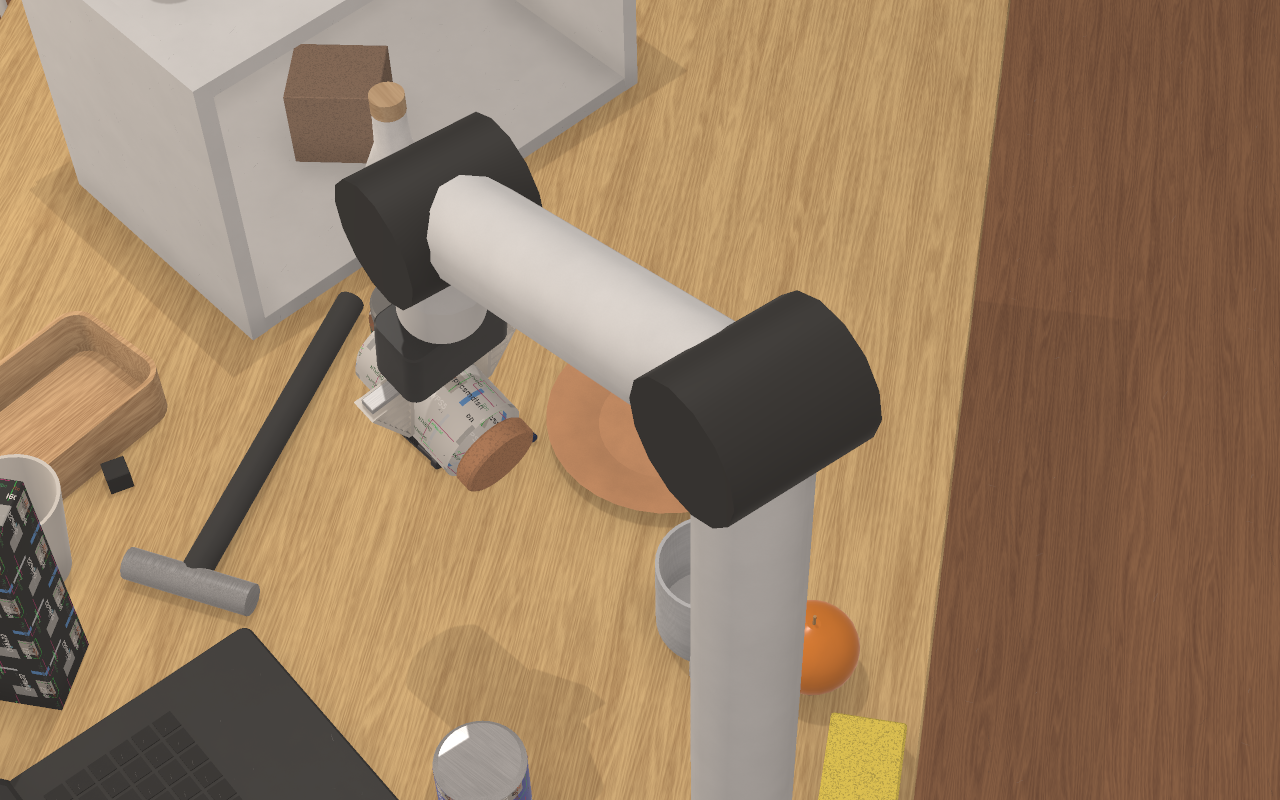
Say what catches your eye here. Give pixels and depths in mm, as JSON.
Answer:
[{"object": "cube", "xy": [117, 475], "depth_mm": 1777}, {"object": "bin", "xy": [77, 397], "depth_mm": 1851}]

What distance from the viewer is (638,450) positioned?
1.805 metres

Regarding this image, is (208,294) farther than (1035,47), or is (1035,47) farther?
(1035,47)

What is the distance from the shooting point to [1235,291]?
2903 millimetres

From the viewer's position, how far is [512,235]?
117.6 cm

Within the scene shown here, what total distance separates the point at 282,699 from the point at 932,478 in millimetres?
560

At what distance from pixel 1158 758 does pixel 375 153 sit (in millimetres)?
1224

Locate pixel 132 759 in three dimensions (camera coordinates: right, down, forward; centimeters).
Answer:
(-38.2, 27.1, 162.1)

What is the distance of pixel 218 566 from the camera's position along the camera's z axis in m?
1.744

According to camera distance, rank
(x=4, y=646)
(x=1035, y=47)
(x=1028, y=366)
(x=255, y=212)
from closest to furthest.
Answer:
(x=4, y=646)
(x=255, y=212)
(x=1028, y=366)
(x=1035, y=47)

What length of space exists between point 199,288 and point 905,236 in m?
0.638

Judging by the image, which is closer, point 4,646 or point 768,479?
point 768,479

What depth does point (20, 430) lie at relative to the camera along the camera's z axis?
1.830 m

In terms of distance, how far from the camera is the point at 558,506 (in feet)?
5.825

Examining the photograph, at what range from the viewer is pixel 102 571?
1.742 metres

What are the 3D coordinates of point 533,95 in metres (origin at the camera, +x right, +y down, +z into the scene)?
(-0.102, -0.291, 2.056)

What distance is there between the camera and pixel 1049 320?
287.7cm

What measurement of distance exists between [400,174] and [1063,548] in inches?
62.70
